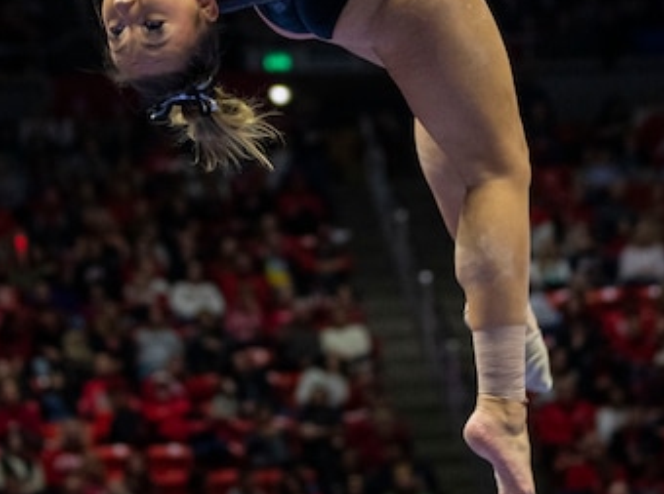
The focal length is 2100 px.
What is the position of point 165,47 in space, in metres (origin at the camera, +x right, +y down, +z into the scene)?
(-0.39, -0.47, 4.94)

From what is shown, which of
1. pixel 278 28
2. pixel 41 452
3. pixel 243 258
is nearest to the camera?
pixel 278 28

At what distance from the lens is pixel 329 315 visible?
15.9m

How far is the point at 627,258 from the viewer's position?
1663 cm

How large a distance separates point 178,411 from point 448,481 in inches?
96.8

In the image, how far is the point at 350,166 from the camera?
20302 mm

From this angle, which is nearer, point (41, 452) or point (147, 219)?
point (41, 452)

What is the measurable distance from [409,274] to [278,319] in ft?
8.41

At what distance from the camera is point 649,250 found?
54.6 ft

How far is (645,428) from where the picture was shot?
14.6 meters

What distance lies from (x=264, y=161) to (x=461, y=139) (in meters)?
0.62

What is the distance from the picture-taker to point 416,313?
17461 mm

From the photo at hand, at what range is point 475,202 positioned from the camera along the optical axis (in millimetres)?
5548

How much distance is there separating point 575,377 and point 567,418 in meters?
0.33

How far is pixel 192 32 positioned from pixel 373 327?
41.0 feet

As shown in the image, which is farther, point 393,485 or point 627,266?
point 627,266

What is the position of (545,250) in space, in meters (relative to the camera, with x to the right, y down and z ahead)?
(1.67, 0.03, 16.48)

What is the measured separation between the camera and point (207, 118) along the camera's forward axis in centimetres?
513

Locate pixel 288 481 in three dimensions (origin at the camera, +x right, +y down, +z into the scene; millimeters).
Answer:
(-291, 1548, 13906)

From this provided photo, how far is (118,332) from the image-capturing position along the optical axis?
15.2 meters

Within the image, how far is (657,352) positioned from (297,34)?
1031cm

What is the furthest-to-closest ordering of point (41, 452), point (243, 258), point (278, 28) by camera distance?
point (243, 258) → point (41, 452) → point (278, 28)
